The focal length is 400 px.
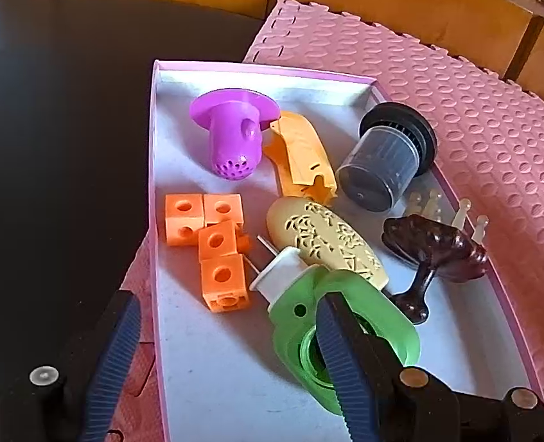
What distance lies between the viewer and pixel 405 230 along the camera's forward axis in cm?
19.4

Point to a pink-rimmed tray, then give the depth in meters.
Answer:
(241,432), 0.155 meters

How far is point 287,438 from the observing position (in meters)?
0.157

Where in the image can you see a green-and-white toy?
(307, 311)

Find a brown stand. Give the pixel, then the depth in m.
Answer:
(432, 254), 0.187 m

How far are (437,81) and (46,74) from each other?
1.431 ft

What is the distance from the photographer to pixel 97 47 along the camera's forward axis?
38.5 cm

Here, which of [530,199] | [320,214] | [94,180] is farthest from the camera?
[530,199]

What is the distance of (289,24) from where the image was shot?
0.424 meters

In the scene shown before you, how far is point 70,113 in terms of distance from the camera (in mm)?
303

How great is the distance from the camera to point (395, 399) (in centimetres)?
7.5

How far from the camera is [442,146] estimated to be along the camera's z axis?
335mm

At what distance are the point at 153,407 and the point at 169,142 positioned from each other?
165 mm

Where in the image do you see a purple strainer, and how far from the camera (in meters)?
(234, 135), 0.227 meters

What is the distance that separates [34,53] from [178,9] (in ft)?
0.701

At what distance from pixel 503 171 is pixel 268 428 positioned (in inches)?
12.60

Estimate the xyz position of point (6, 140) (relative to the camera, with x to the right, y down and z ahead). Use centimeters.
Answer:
(-22.0, -6.5, 27.0)

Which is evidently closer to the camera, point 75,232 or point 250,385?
point 250,385

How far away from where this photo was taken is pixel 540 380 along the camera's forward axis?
0.204 metres

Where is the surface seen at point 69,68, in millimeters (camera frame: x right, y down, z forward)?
(-207, -157, 349)

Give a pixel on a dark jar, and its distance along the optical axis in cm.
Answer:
[386, 157], 22.8 cm

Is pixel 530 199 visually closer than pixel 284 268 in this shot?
No
